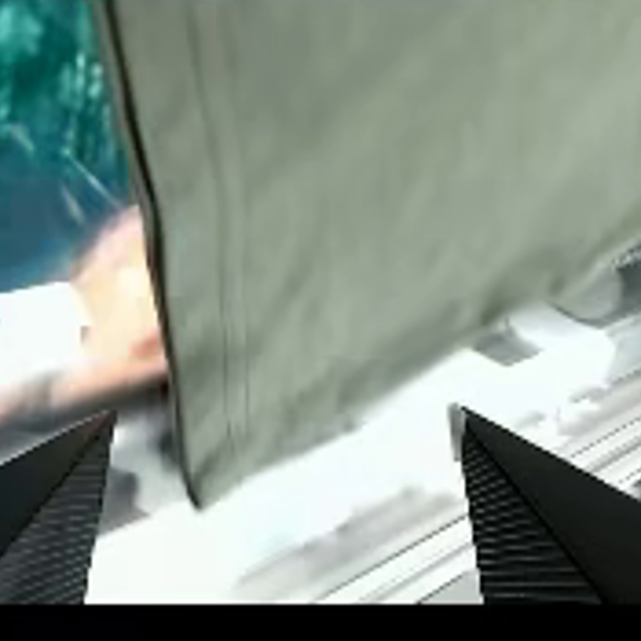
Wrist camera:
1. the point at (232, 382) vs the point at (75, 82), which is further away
point at (232, 382)
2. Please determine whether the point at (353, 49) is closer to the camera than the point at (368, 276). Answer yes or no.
yes
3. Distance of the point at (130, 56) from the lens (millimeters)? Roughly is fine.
151
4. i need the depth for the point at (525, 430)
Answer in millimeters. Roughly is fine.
349
